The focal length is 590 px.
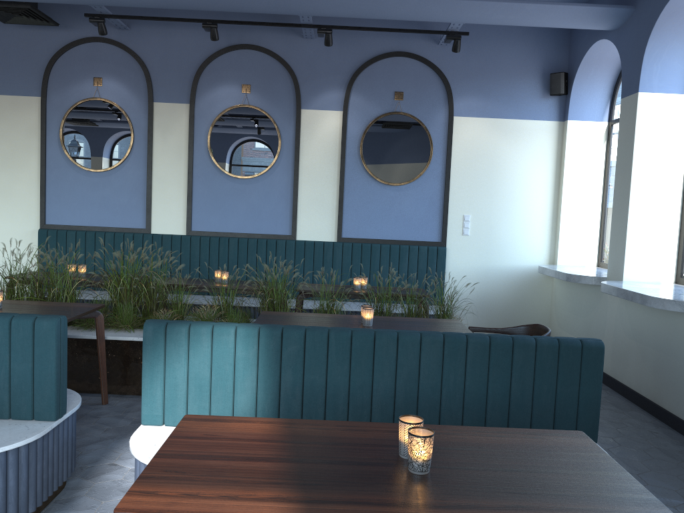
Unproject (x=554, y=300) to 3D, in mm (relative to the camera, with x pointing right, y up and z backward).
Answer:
(2509, -525, -7007)

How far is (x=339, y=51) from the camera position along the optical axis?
686 cm

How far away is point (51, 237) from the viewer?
273 inches

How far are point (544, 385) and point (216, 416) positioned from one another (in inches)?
62.0

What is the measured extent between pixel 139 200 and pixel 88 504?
4591 millimetres

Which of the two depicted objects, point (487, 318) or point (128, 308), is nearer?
point (128, 308)

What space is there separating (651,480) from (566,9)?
4036mm

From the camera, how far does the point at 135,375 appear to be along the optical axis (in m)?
4.62

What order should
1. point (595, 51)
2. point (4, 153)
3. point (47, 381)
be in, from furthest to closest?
point (4, 153)
point (595, 51)
point (47, 381)

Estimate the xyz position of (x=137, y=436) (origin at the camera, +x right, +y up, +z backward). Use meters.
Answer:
(-0.93, -0.82, -2.70)

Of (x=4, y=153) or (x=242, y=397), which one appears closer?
(x=242, y=397)

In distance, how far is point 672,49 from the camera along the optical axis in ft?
16.8

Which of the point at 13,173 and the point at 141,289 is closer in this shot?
the point at 141,289

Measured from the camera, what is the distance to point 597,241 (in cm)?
695

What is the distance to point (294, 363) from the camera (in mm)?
2806

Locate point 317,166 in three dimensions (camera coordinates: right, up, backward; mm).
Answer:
(-287, 1056, -6966)

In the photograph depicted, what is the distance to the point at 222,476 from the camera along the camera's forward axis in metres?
1.67

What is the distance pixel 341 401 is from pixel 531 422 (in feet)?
3.02

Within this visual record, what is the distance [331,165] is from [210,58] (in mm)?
1858

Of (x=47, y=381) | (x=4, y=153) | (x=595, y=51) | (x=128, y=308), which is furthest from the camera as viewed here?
(x=4, y=153)

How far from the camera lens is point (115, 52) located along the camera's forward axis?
6.85 meters

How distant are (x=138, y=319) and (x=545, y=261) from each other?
4.66m

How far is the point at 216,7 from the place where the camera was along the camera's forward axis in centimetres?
560
